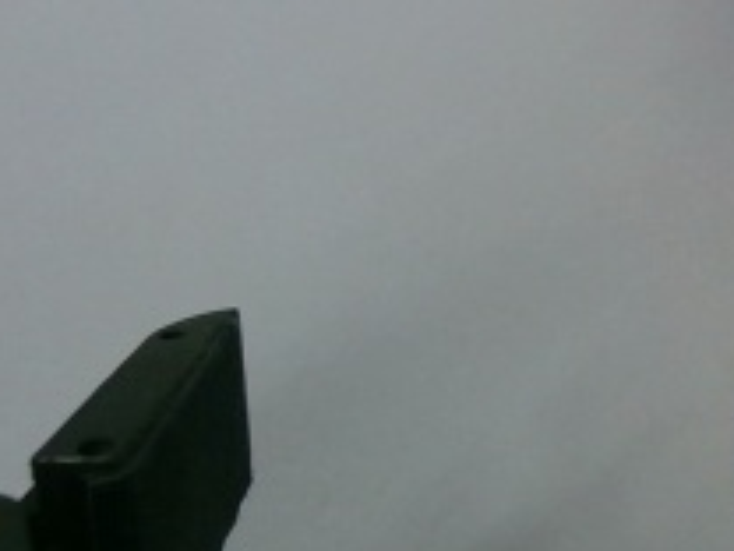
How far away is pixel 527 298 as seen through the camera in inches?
7.10

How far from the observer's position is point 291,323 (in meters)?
0.186

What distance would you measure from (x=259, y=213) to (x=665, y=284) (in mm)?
107

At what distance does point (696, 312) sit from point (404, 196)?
82 mm

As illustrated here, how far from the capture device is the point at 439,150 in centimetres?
21.9

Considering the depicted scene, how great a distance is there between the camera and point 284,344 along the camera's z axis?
0.596ft

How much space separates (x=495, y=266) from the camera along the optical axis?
0.188 meters

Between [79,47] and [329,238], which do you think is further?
[79,47]

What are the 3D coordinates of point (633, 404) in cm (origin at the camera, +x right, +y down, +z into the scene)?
(5.7, 2.7, 15.8)

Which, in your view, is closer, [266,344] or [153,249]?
[266,344]

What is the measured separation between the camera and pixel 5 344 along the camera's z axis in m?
0.194

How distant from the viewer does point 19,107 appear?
0.259 meters

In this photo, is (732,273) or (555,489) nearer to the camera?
(555,489)

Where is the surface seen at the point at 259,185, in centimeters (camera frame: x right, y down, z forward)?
(-3.0, -2.5, 22.0)

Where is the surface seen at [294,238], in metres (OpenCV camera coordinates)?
(-0.018, -0.010, 0.204)

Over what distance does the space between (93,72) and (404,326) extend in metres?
0.155

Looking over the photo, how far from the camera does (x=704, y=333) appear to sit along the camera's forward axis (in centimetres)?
16.7

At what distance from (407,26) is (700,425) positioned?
16.9 cm

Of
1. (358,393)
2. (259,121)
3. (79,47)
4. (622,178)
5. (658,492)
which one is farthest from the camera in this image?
(79,47)

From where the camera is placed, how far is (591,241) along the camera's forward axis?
18.9 centimetres

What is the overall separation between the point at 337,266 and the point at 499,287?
42 mm

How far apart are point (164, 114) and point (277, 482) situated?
135mm

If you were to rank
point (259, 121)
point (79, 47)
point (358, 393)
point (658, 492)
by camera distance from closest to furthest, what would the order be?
point (658, 492) → point (358, 393) → point (259, 121) → point (79, 47)
